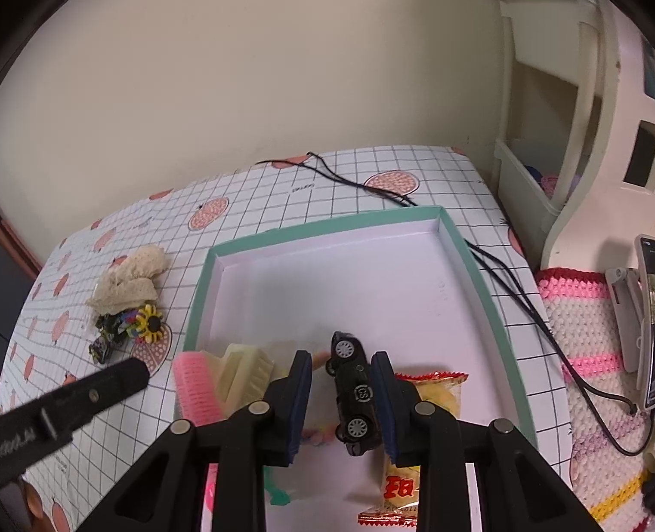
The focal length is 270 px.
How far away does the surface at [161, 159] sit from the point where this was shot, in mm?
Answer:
458 millimetres.
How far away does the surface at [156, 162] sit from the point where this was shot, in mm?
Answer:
463 millimetres.
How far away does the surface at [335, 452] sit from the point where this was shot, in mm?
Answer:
130 millimetres.
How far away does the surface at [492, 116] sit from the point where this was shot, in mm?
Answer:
325 millimetres.
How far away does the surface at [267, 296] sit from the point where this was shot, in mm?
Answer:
227 millimetres.
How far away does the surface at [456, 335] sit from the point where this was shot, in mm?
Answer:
164 millimetres.
